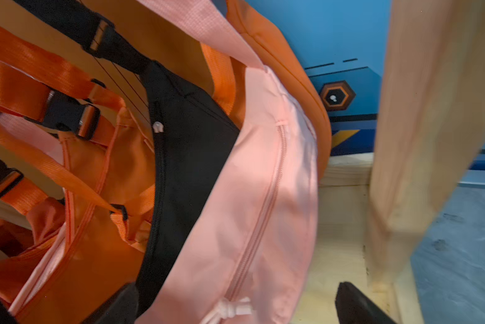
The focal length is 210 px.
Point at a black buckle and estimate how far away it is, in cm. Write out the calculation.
Location: (64, 113)
Edges: (62, 130), (74, 99)
Apparent size = sqrt((74 - 62)^2 + (130 - 99)^2) = 33 px
Physical size: about 3.8 cm
Distance = focal length * physical size / apparent size = 210 * 3.8 / 33 = 24.2 cm
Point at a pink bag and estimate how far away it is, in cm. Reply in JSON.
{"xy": [217, 317], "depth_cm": 14.1}
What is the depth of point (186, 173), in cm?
23.3
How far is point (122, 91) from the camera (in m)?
0.273
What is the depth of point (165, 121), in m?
0.215
